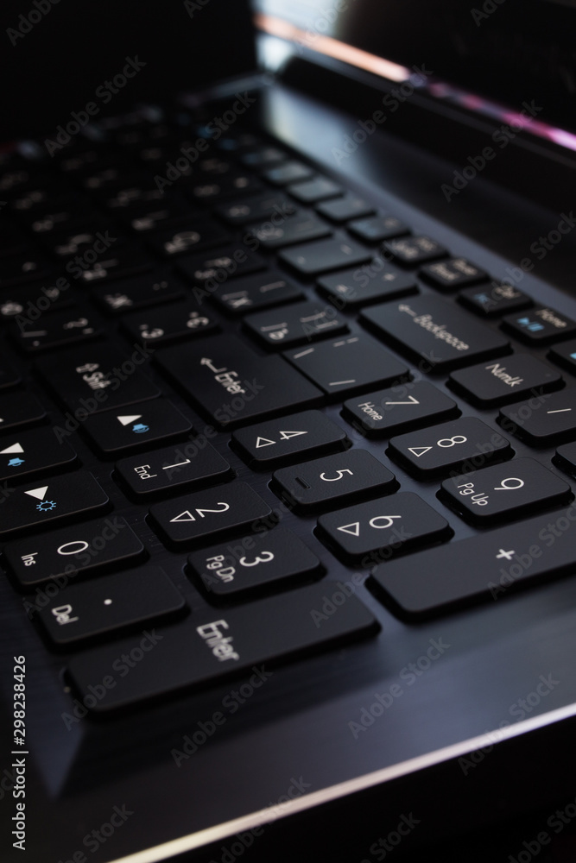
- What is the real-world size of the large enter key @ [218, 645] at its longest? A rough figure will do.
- 3 centimetres
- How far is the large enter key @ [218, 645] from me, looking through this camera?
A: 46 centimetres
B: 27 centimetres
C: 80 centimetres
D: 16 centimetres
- D
